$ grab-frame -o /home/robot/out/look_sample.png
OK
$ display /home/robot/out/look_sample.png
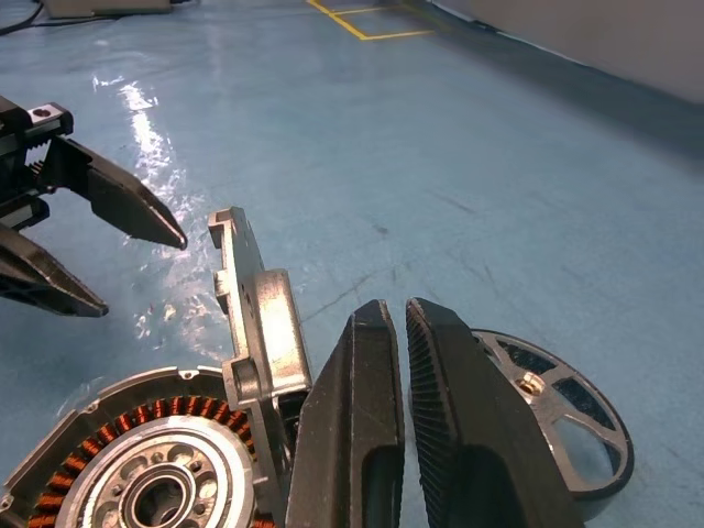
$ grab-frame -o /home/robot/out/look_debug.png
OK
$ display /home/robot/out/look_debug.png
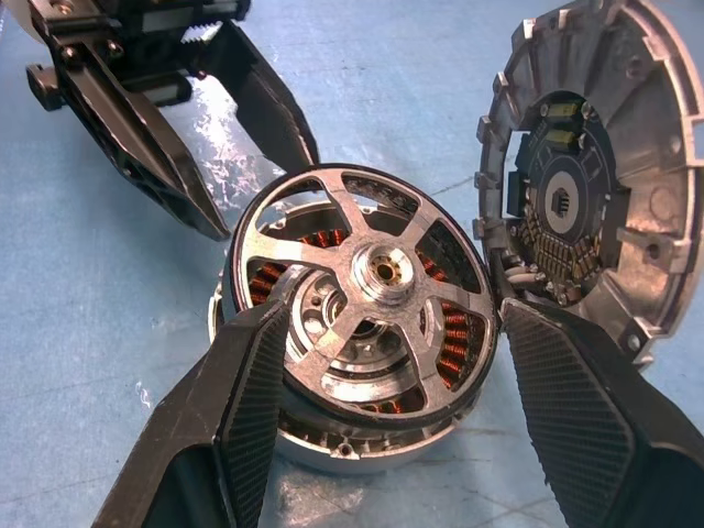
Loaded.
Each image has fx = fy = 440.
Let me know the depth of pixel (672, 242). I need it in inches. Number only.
3.1
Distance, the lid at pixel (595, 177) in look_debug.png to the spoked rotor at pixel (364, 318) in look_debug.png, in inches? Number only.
2.7
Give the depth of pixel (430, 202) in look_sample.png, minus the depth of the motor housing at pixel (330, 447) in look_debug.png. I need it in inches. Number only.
7.8
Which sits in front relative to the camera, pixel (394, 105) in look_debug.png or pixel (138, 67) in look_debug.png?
pixel (138, 67) in look_debug.png
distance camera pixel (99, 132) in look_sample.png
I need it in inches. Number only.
15.6
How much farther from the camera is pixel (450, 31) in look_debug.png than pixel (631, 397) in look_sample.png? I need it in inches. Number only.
4.8
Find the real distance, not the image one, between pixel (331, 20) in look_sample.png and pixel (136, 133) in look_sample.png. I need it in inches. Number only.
20.2
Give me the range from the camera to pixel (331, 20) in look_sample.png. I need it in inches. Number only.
30.1
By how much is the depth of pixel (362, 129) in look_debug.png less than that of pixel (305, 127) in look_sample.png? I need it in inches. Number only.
6.4
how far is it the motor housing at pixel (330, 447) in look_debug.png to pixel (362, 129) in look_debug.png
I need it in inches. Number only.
7.1
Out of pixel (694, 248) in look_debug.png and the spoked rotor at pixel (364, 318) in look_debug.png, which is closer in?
pixel (694, 248) in look_debug.png
